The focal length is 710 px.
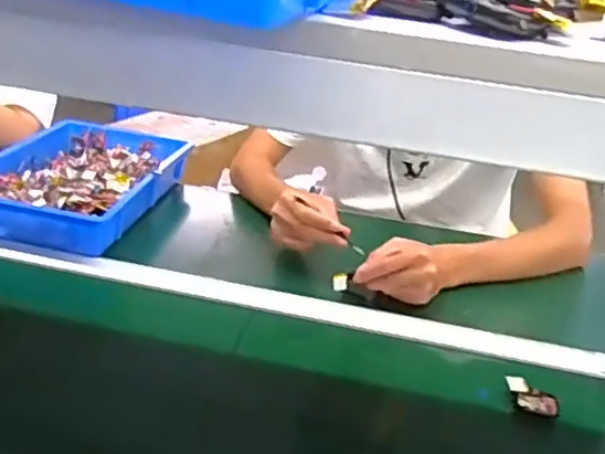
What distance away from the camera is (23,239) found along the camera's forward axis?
35.55 inches

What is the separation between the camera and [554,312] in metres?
0.942

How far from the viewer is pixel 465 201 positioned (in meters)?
1.154

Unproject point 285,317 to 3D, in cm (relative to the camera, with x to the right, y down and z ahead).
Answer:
(-2.1, 10.8, 85.3)

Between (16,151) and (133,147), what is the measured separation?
0.200 meters

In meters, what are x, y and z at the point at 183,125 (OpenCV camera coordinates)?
(-0.454, -0.389, 2.676)

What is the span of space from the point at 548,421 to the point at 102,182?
683 millimetres

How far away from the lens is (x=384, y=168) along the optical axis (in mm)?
1168

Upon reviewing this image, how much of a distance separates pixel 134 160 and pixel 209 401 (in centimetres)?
49.6

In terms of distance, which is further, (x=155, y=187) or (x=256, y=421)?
(x=155, y=187)

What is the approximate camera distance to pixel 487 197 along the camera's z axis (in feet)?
3.829

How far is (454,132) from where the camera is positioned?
0.350 metres

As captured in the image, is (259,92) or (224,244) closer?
(259,92)

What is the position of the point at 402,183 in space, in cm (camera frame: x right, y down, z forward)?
(16.4, -7.1, 116.6)

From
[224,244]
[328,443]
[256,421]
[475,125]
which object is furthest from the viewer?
[328,443]

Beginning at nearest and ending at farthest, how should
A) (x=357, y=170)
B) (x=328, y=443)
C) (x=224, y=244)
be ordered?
(x=224, y=244), (x=328, y=443), (x=357, y=170)

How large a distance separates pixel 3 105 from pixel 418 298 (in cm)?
74.1

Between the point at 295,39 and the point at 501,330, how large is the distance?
68.2 cm

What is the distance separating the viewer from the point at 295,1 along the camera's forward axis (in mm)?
293

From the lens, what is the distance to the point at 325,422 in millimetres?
1096

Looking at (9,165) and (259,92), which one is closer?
(259,92)

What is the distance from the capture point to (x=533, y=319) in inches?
36.74

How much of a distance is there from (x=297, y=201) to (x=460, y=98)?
55.6 centimetres
